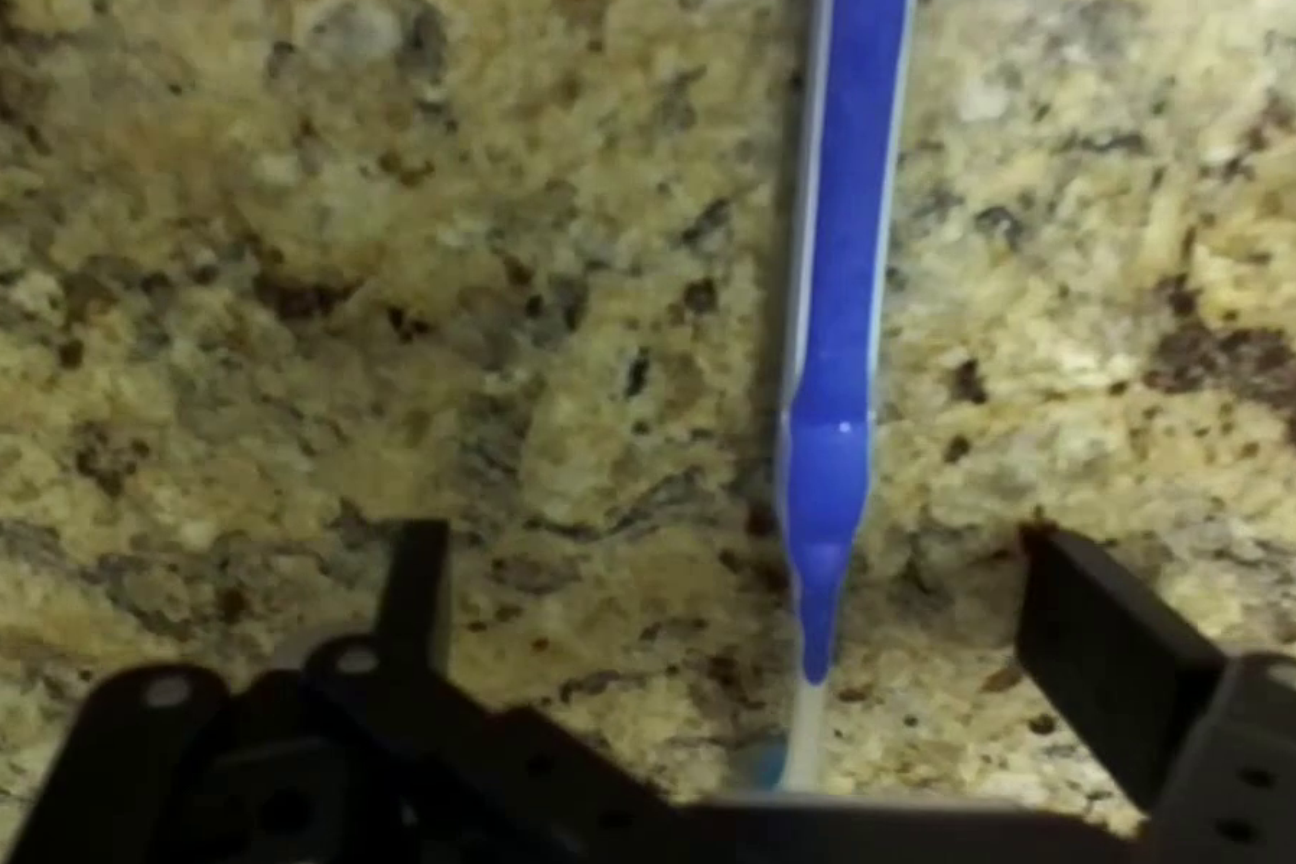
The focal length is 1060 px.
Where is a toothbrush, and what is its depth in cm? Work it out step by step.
Position in the image: (843, 168)
Edge pixels: (787, 347), (876, 356)
Span in pixels = sqrt((876 - 787)**2 + (356 - 347)**2) = 89 px
Real span ~ 1.2 cm
Depth = focal length * real span / span in pixels = 1060 * 1.2 / 89 = 14.3 cm
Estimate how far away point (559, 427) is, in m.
0.159
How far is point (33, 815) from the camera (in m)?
0.090
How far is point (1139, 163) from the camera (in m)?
0.136
